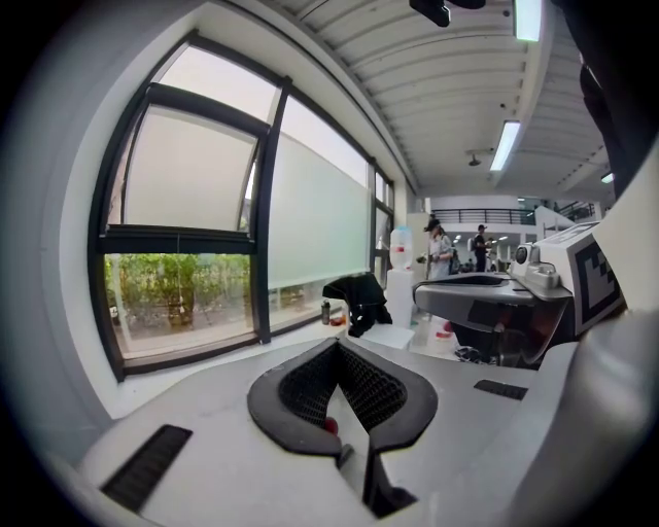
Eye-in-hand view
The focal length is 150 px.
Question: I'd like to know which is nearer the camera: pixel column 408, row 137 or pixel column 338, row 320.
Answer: pixel column 338, row 320

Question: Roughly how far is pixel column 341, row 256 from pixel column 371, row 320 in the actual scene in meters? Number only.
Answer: 0.79

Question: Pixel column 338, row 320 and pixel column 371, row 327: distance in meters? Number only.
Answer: 0.32

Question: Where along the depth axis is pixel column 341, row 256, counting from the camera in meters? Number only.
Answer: 1.74

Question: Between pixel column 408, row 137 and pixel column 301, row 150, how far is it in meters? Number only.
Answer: 1.87

